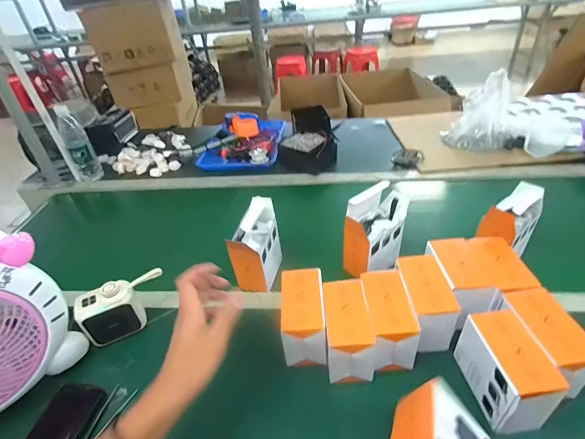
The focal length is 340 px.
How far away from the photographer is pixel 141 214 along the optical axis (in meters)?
1.260

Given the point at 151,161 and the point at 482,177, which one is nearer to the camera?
the point at 482,177

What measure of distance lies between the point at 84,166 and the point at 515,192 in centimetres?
120.2

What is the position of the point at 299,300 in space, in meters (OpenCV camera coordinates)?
(0.010, 0.121, 0.514)

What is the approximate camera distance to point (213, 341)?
1.249 ft

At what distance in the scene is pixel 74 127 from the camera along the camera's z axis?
105.4cm

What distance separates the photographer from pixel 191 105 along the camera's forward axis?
2.066 meters

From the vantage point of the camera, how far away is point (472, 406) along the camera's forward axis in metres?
0.464

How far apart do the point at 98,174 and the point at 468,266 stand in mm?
1140

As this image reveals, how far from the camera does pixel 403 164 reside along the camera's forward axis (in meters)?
1.011

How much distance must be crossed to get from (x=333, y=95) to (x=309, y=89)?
155 millimetres

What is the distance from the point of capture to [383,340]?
18.25 inches

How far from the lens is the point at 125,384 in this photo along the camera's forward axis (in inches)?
21.87

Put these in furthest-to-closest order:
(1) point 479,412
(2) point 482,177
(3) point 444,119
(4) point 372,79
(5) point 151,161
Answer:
1. (4) point 372,79
2. (3) point 444,119
3. (5) point 151,161
4. (2) point 482,177
5. (1) point 479,412

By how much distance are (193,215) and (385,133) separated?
0.768m

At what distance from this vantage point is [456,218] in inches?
36.06

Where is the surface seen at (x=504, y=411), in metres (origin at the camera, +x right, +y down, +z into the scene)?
(0.255, 0.232, 0.412)

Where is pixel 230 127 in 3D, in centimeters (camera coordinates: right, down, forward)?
(-22.7, -33.6, 125.6)

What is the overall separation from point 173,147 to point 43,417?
2.959ft

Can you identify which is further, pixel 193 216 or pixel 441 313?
pixel 193 216

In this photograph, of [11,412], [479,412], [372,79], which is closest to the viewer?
[479,412]

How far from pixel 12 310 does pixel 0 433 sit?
188 millimetres

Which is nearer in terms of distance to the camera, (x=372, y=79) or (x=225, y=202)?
(x=225, y=202)
